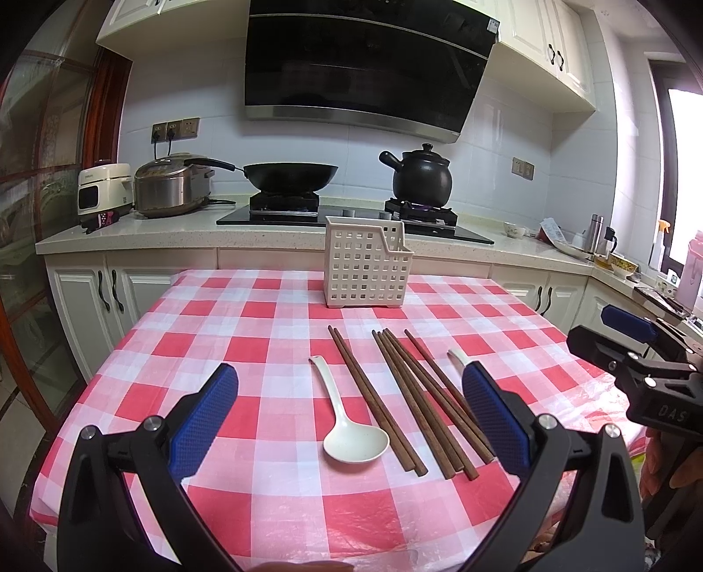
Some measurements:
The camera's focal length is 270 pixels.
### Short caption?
Gripper view of utensils in a kitchen

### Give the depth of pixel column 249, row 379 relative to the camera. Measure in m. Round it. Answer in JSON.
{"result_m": 0.28}

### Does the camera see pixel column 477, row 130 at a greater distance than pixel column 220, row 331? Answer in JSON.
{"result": true}

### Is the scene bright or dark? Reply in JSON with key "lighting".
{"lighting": "bright"}

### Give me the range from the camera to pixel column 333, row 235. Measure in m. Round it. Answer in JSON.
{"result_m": 0.42}

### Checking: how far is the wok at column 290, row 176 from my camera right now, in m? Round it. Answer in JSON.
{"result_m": 0.72}

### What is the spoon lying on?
It is lying on a red and white checked tablecloth.

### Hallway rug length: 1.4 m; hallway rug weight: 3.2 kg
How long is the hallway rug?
The hallway rug is 1.4 m long.

